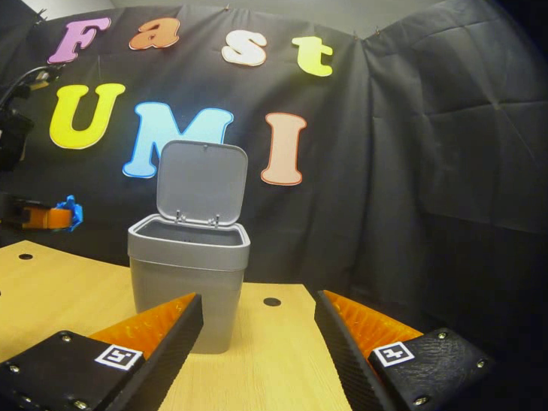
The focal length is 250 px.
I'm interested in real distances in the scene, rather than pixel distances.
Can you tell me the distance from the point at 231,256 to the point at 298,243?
57.1cm

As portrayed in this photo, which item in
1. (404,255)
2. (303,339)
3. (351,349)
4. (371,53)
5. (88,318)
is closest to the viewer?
(351,349)

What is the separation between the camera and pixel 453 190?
2.055 feet

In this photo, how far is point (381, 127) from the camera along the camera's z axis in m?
0.87

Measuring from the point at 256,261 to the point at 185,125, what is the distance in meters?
0.61

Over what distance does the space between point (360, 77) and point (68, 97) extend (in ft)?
4.13

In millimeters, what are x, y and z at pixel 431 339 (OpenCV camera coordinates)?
(68, 66, 70)

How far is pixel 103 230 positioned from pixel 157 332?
81.7cm

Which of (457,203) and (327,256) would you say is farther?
(327,256)

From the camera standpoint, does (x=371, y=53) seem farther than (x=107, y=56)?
Yes

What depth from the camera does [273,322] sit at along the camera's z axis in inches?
22.80

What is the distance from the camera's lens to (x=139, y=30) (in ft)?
2.10

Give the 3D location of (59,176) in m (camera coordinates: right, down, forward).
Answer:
(-0.782, -0.105, 0.611)

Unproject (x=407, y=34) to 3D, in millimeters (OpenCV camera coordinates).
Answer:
(657, -899, 721)

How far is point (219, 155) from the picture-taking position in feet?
1.65

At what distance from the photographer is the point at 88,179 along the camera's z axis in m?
0.66

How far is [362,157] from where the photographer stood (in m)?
0.90

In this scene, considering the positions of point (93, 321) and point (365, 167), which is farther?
point (365, 167)

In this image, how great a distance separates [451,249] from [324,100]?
2.655 ft

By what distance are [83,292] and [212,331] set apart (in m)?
0.40

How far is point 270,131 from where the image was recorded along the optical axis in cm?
84.5

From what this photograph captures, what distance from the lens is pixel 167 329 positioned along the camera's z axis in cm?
9.8

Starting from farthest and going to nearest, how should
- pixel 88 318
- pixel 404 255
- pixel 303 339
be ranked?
pixel 404 255 → pixel 303 339 → pixel 88 318
